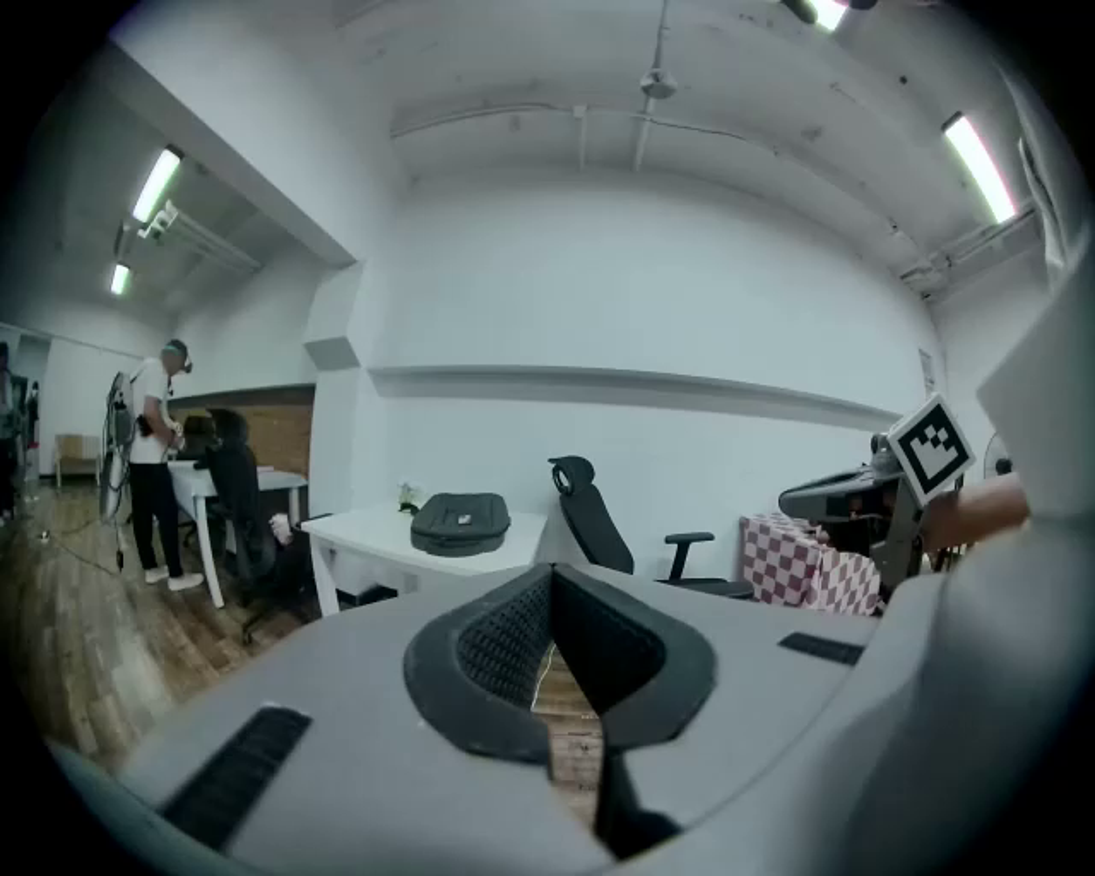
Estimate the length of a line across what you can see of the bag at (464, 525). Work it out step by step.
Real size ≈ 30.9 cm
Opposite edges: (411, 525), (509, 525)
Apparent size = 509 - 411 = 98 px
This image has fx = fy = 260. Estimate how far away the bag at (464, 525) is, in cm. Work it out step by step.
Distance from the camera = focal length × real size / apparent size = 260 × 30.9 / 98 = 82.0 cm
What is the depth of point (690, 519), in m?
1.310
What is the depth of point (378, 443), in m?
1.435
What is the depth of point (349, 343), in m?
1.173
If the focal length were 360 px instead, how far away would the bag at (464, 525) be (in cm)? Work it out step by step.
Distance from the camera = focal length × real size / apparent size = 360 × 30.9 / 98 = 113.5 cm
